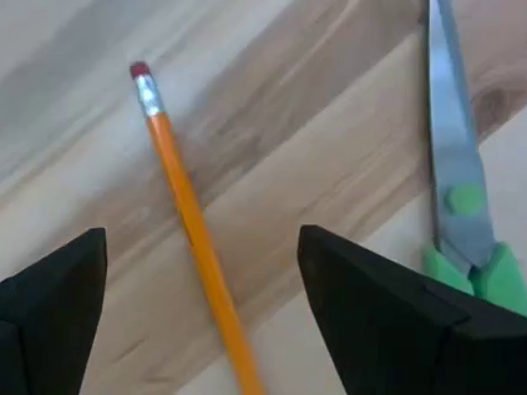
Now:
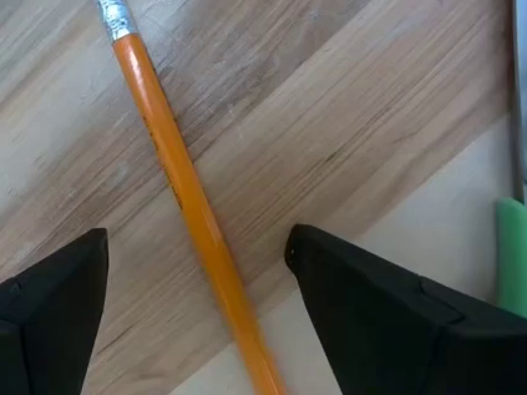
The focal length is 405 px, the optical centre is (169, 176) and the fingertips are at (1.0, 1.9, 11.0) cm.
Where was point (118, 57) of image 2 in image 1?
[149, 128]
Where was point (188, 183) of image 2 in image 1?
[197, 224]
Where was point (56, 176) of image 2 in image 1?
[93, 214]
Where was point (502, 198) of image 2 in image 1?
[426, 247]
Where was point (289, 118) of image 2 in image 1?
[275, 180]
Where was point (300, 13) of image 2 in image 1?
[284, 104]
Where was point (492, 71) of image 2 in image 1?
[418, 155]
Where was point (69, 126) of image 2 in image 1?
[107, 175]
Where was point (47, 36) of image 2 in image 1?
[97, 106]
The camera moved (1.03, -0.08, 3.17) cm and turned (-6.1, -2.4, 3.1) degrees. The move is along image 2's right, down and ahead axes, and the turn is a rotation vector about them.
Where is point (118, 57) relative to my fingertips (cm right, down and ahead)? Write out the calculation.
Match in image 1: (149, 128)
Lens distortion: small
Corrected for the turn = (149, 128) rotated by (6.1, 2.4, -3.1) degrees = (162, 84)
Shift in x = 162 - 118 = 44 px
Pixels from centre = 162 - 169 = -7 px
Depth = (focal length · move right - pixels from centre · move ahead) / shift = (405 · 1.03 - (-7) · 3.17) / 44 = (417.15 - (-22.19)) / 44 = 439.34 / 44 = 10.0 cm
Right of the camera = (x - centre x) · depth / focal length = (118 - 169) · 10.0 / 405 = -1.3 cm
Down from the camera = (y - centre y) · depth / focal length = (57 - 176) · 10.0 / 405 = -2.9 cm
Offset = (right, down, depth) - fingertips = (-1.3, -2.9, 10.0) - (1.0, 1.9, 11.0) = (-2.3, -4.8, -1.0) cm
Is that point where the fingertips would close? no
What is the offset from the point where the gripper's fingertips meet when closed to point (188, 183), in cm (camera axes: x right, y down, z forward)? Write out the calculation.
Match in image 1: (197, 224)
Lens distortion: small
Corrected for the turn = (197, 224) rotated by (6.1, 2.4, -3.1) degrees = (215, 179)
Shift in x = 215 - 188 = 27 px
Pixels from centre = 215 - 169 = 46 px
Depth = (focal length · move right - pixels from centre · move ahead) / shift = (405 · 1.03 - 46 · 3.17) / 27 = (417.15 - 145.82) / 27 = 271.33 / 27 = 10.0 cm
Right of the camera = (x - centre x) · depth / focal length = (188 - 169) · 10.0 / 405 = 0.5 cm
Down from the camera = (y - centre y) · depth / focal length = (183 - 176) · 10.0 / 405 = 0.2 cm
Offset = (right, down, depth) - fingertips = (0.5, 0.2, 10.0) - (1.0, 1.9, 11.0) = (-0.5, -1.7, -1.0) cm
Is that point where the fingertips would close? no
